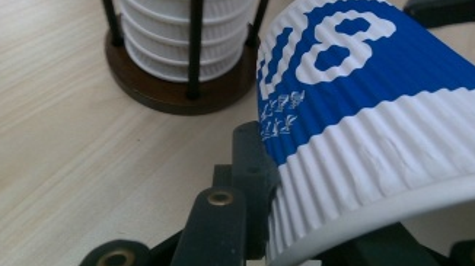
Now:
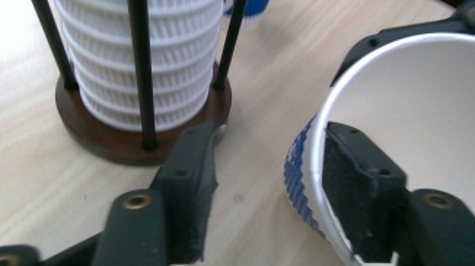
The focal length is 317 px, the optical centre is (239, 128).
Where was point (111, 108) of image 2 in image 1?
[158, 60]
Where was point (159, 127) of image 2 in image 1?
[201, 78]
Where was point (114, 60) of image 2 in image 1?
[167, 13]
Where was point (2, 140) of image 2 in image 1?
[61, 90]
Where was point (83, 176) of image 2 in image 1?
[135, 122]
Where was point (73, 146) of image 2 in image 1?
[124, 95]
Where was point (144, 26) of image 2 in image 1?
out of view
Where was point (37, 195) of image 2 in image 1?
[97, 137]
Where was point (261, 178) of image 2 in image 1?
hidden
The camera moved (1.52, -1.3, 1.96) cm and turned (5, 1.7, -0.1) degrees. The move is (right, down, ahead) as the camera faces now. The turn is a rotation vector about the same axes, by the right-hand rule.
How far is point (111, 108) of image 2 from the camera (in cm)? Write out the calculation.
In image 1: (158, 60)
Lens distortion: small
Corrected for the turn = (158, 60) rotated by (-5, -1.7, 0.1) degrees = (149, 88)
Shift in x = 149 − 111 = 38 px
Pixels from centre = 149 − 239 = -90 px
Depth = (focal length × move right − pixels from centre × move ahead) ÷ shift = (317 × 1.52 − (-90) × 1.96) ÷ 38 = (481.84 − (-176.4)) ÷ 38 = 658.24 ÷ 38 = 17.3 cm
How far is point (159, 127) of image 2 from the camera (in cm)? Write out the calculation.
In image 1: (201, 78)
Lens distortion: small
Corrected for the turn = (201, 78) rotated by (-5, -1.7, 0.1) degrees = (192, 106)
Shift in x = 192 − 159 = 33 px
Pixels from centre = 192 − 239 = -47 px
Depth = (focal length × move right − pixels from centre × move ahead) ÷ shift = (317 × 1.52 − (-47) × 1.96) ÷ 33 = (481.84 − (-92.12)) ÷ 33 = 573.96 ÷ 33 = 17.4 cm
